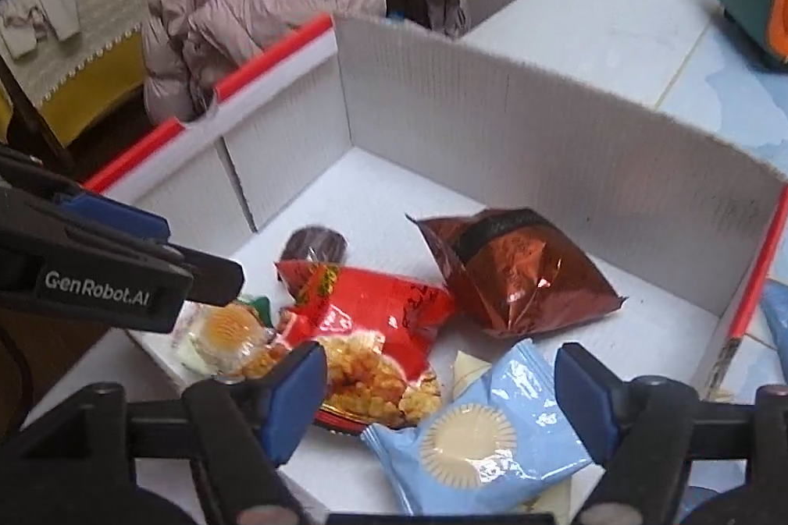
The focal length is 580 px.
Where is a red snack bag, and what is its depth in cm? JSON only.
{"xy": [374, 322], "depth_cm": 23.7}
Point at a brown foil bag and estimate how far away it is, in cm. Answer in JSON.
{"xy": [513, 270], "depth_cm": 25.3}
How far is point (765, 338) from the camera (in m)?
0.285
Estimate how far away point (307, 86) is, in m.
0.340
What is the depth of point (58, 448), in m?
0.068
